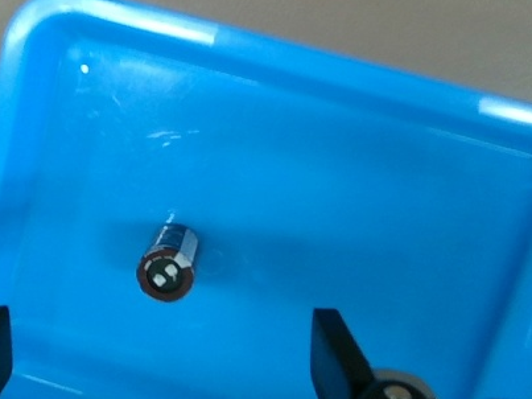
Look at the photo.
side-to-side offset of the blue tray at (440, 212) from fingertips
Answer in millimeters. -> right: 151 millimeters
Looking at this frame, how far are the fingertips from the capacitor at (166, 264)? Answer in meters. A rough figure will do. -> 0.10 meters
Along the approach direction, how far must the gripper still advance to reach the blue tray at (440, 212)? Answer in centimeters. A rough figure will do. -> 13 centimeters
